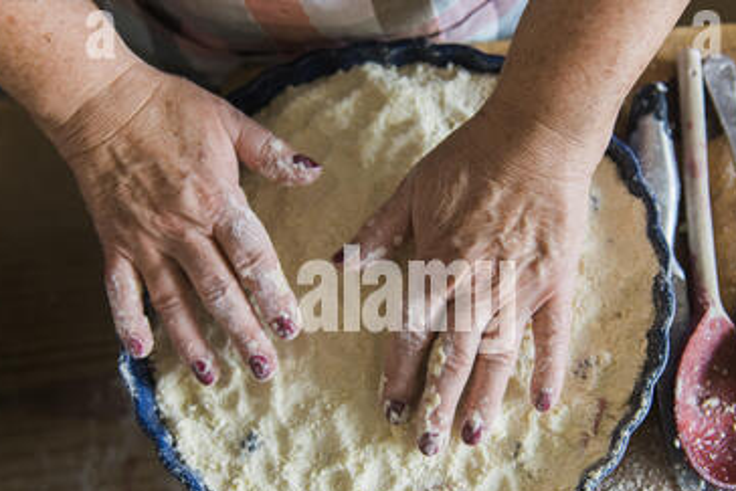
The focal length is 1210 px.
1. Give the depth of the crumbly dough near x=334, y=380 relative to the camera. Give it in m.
0.627 m
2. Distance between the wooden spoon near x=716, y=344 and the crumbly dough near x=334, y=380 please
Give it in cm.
21.2 cm
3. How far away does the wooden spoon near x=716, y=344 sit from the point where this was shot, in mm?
666 mm
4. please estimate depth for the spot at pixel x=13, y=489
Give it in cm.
72.7 cm
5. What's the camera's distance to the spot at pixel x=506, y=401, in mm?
625 mm
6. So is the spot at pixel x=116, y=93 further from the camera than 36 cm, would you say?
yep
